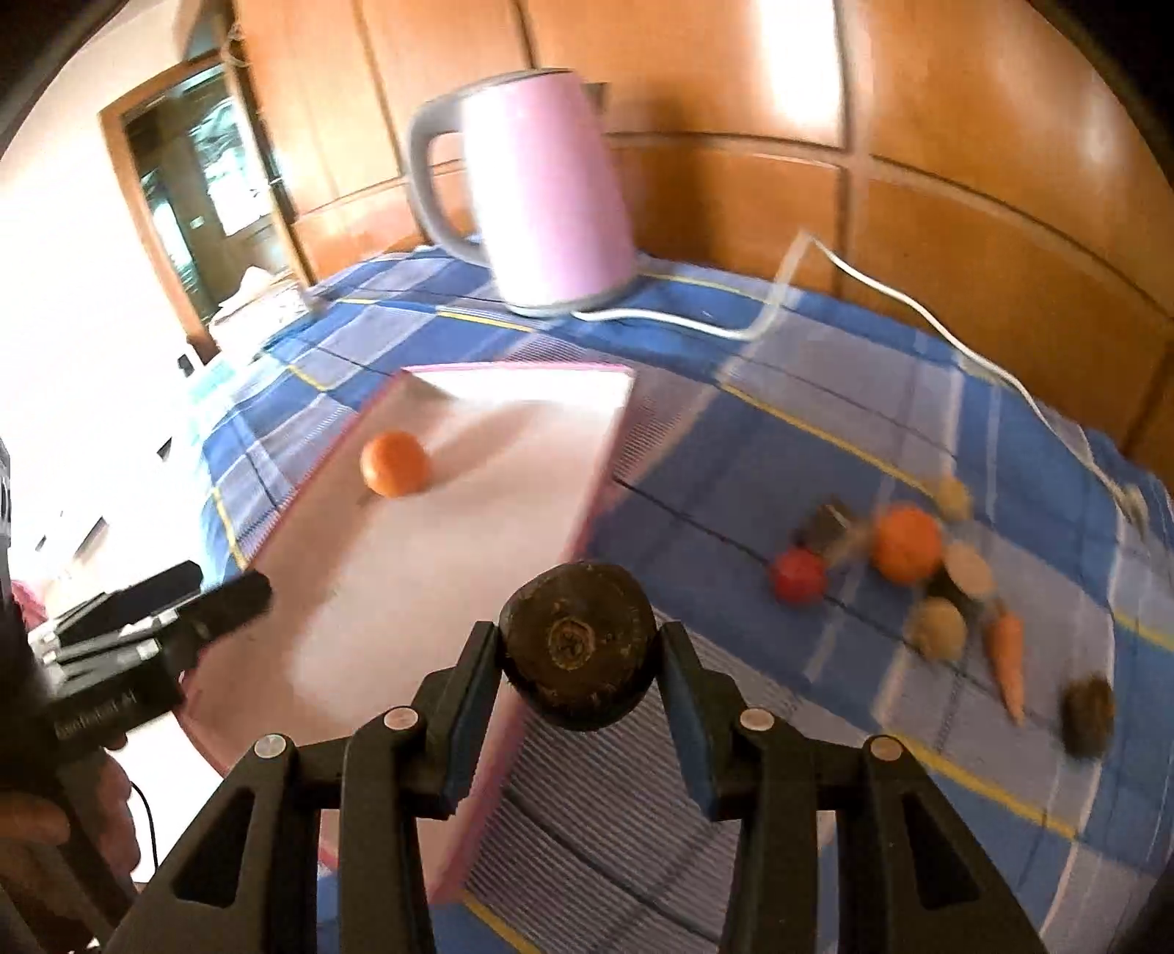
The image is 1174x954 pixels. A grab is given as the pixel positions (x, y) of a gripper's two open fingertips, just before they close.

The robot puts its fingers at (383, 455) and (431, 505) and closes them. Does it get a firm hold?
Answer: Yes

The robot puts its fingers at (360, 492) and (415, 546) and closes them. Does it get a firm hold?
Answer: No

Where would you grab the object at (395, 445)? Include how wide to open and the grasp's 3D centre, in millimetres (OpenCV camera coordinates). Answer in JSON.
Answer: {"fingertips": [[376, 511], [439, 457]], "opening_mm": 52, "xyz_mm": [-102, -18, 260]}

